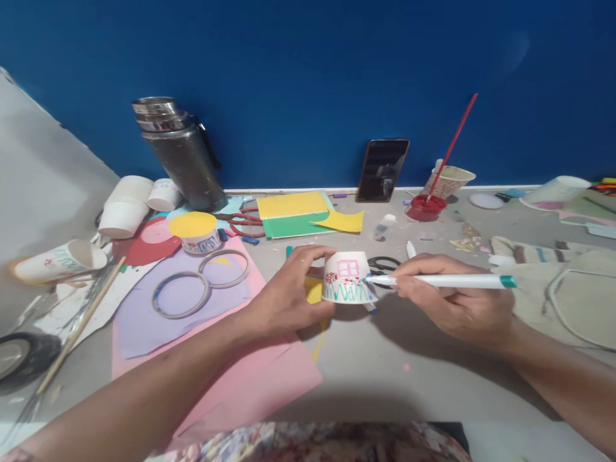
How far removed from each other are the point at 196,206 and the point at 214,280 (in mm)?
219

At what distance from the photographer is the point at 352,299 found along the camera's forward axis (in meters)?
0.23

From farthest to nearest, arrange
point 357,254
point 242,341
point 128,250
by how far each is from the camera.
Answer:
point 128,250 > point 357,254 > point 242,341

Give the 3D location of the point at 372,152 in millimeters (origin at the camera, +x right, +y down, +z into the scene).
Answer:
(123, -203, 402)

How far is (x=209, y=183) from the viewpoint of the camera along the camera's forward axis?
36.8 cm

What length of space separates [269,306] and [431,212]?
404 mm

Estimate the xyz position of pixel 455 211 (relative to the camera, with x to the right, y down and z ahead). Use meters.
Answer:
(0.321, -0.057, 0.471)

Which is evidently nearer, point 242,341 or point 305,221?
point 242,341

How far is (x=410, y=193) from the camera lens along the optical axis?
511 millimetres

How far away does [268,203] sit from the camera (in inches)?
17.21

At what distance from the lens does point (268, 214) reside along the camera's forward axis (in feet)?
1.37

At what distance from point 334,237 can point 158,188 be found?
1.255 ft

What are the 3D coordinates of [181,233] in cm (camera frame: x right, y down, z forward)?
(-18.9, 0.5, 28.7)

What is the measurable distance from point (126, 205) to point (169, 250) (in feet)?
0.48

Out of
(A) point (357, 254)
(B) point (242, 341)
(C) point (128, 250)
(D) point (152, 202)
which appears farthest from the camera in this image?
(D) point (152, 202)

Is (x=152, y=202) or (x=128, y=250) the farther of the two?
(x=152, y=202)

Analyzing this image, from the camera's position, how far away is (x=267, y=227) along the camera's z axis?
389mm

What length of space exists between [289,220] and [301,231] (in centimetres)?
4.1

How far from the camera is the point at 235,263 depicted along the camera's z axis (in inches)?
13.13

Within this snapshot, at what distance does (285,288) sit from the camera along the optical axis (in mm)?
212

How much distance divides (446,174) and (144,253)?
2.079 feet

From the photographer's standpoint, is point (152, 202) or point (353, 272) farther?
point (152, 202)

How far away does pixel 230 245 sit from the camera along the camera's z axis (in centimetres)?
36.1
